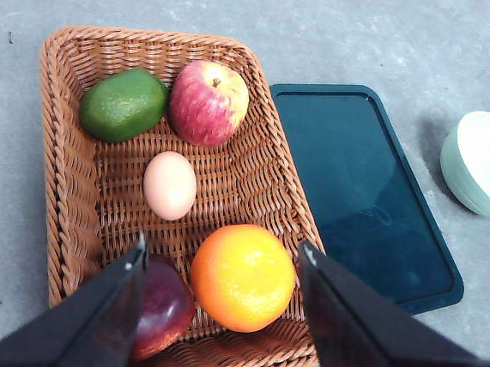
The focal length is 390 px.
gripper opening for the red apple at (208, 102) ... 6.9 cm
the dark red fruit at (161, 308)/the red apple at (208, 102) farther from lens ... The red apple
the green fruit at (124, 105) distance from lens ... 31.9 cm
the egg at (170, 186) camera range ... 31.3 cm
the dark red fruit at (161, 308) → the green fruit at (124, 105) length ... 16.2 cm
